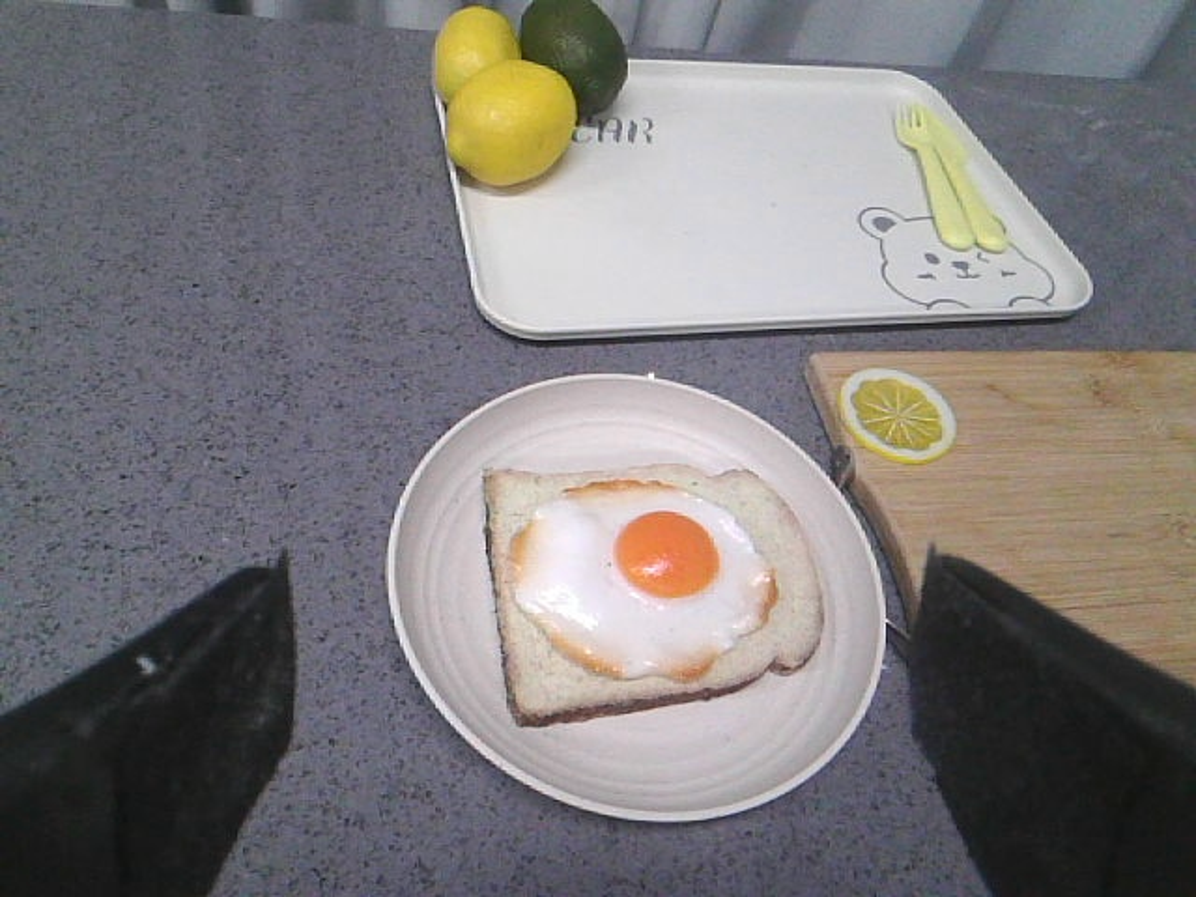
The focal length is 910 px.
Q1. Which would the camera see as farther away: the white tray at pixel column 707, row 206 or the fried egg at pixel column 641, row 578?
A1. the white tray

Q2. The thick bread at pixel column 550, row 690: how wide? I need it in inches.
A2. 5.2 inches

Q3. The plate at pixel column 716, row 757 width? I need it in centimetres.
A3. 19.5 centimetres

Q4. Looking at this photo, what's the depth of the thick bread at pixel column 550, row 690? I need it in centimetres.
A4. 33.3 centimetres

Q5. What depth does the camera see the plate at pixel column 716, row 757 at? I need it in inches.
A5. 13.4 inches

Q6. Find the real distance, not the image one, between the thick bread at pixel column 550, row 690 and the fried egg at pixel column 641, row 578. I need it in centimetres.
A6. 5.6 centimetres

